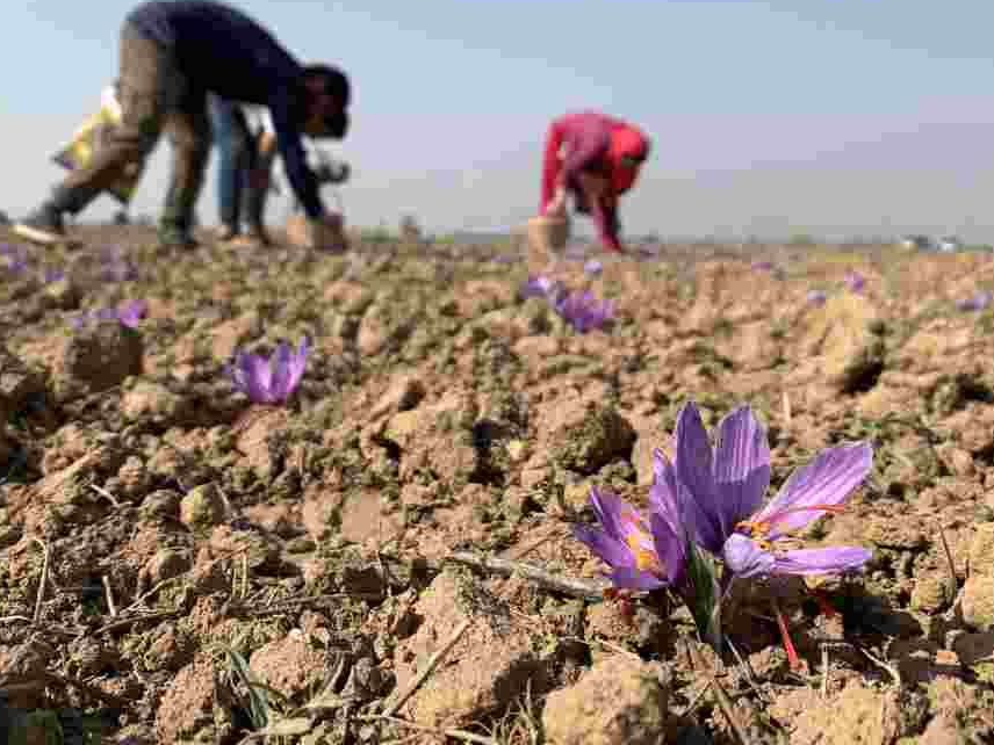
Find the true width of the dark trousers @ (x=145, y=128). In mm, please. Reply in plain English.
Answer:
The dark trousers @ (x=145, y=128) is approximately 359 mm in width.
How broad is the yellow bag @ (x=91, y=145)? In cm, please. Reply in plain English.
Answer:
The span of the yellow bag @ (x=91, y=145) from edge to edge is 32.8 cm.
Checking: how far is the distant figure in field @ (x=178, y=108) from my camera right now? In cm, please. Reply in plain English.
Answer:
Along the camera's viewing axis, the distant figure in field @ (x=178, y=108) is 389.4 cm out.
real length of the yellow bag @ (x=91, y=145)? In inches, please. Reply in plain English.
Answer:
End to end, the yellow bag @ (x=91, y=145) spans about 19.1 in.
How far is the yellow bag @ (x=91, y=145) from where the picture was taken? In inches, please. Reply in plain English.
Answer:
The yellow bag @ (x=91, y=145) lies at roughly 164.6 in from the camera.
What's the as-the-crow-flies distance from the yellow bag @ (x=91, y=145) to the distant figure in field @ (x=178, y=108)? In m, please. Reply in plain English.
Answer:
The distance separating the yellow bag @ (x=91, y=145) and the distant figure in field @ (x=178, y=108) is roughly 0.544 m.
